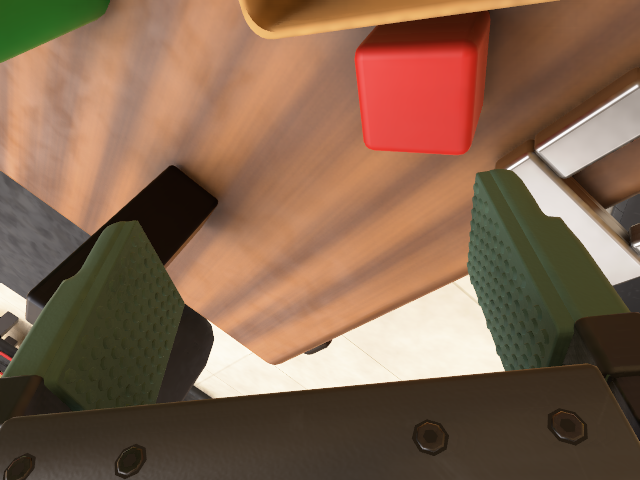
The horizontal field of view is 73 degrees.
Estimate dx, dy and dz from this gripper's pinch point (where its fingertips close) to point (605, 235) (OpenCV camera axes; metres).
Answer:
(0.137, -0.004, 0.071)

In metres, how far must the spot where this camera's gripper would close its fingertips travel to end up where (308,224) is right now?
0.168

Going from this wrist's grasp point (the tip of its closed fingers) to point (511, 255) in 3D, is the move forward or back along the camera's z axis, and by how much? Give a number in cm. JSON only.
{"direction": "back", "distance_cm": 3.7}

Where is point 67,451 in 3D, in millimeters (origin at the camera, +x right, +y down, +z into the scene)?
(-39, 32, 65)

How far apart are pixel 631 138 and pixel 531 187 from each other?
0.042 meters

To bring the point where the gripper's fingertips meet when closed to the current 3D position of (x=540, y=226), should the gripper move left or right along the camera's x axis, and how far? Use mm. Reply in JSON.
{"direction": "right", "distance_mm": 51}

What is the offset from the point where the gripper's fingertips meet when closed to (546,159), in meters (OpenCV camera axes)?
(0.102, -0.037, 0.058)

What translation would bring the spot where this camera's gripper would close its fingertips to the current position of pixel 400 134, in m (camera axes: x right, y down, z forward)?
(0.035, -0.045, 0.043)

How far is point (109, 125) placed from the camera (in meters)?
0.309

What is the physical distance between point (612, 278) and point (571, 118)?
90mm

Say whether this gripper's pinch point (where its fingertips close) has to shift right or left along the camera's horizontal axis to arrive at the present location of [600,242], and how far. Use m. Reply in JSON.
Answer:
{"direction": "right", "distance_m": 0.137}

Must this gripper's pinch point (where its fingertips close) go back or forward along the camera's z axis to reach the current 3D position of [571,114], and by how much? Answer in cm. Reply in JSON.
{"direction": "forward", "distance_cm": 5.0}

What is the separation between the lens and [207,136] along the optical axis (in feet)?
0.916

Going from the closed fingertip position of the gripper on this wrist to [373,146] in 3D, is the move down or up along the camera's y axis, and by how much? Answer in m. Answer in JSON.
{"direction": "up", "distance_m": 0.042}

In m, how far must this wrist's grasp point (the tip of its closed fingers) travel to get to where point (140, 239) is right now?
0.050

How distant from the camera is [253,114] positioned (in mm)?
253

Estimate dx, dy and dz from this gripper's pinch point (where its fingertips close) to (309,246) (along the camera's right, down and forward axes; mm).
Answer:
(-5, 3, 183)

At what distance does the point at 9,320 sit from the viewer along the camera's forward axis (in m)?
3.347

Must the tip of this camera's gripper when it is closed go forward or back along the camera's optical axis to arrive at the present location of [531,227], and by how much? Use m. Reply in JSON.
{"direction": "back", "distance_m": 0.037}
